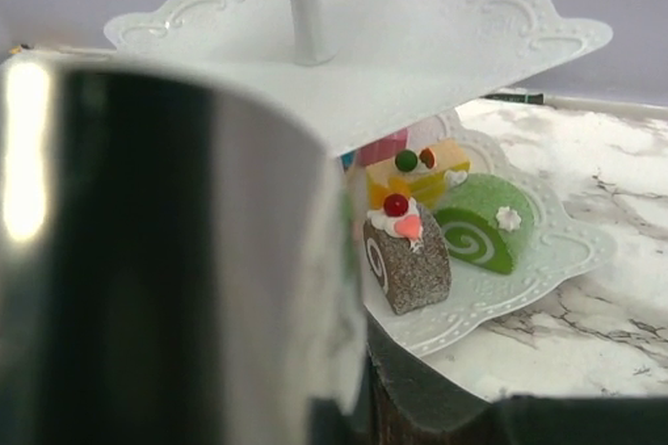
the yellow cake near [417, 169] or the brown roll slice near [407, 263] in front:
The brown roll slice.
width of the green roll near [483, 227] in scene:
5.5 centimeters.
the green roll near [483, 227] depth from viewpoint:
29.2 centimeters.
the stand near [411, 34] camera depth:
25.9 centimeters.
